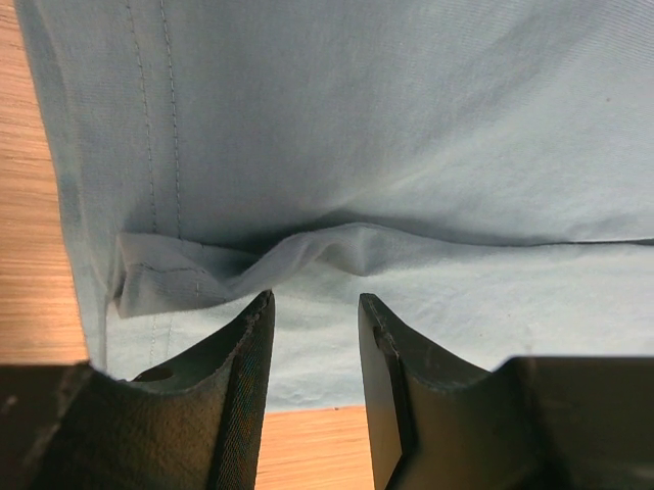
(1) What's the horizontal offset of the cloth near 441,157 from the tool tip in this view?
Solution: right by 1.6 inches
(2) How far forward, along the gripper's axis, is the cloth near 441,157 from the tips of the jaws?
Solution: 1.1 inches
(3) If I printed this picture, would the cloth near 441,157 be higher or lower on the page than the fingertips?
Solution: higher
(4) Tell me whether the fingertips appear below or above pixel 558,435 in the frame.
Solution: above
